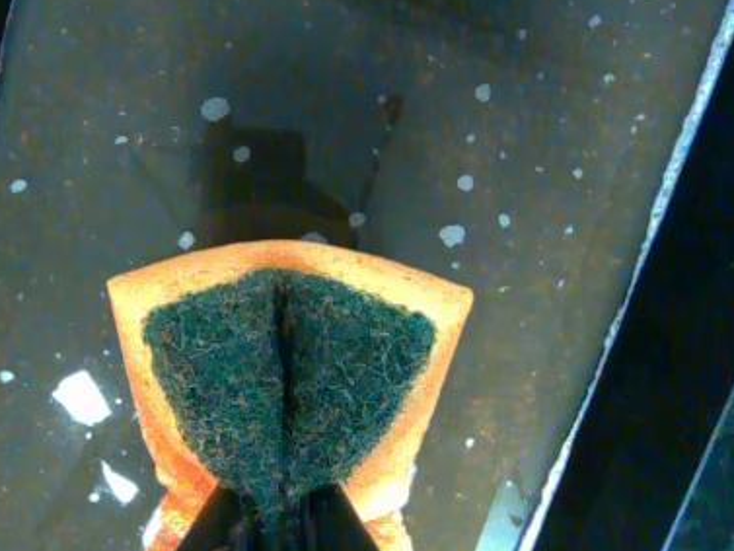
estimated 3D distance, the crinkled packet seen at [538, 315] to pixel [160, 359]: not visible
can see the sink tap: no
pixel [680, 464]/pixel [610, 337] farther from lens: pixel [610, 337]
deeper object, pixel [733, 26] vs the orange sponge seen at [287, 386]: pixel [733, 26]
